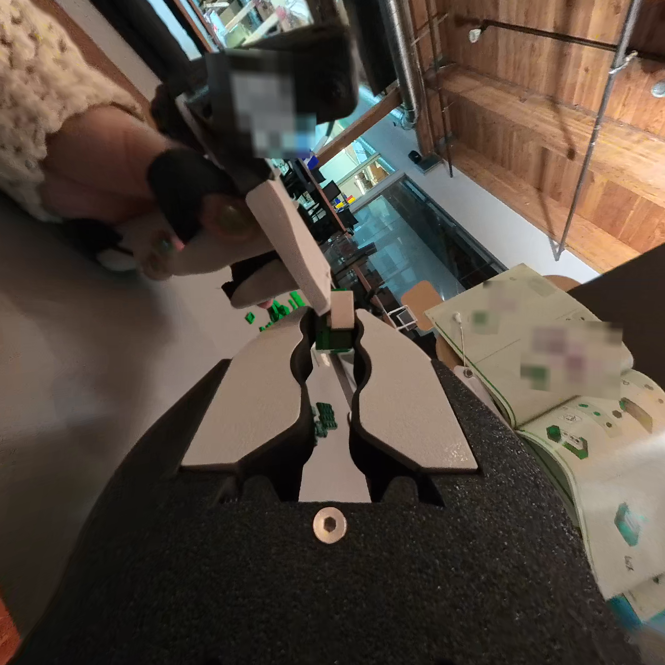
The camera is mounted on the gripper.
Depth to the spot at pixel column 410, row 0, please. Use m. Estimated at 3.703 m.
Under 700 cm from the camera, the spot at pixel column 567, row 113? yes
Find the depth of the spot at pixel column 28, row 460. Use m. Roughly 0.095 m from the viewpoint.
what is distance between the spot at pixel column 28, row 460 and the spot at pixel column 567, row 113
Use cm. That's roughly 444.2 cm.
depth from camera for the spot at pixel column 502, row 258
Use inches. I'd estimate 157.0 in.
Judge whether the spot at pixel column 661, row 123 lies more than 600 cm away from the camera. no
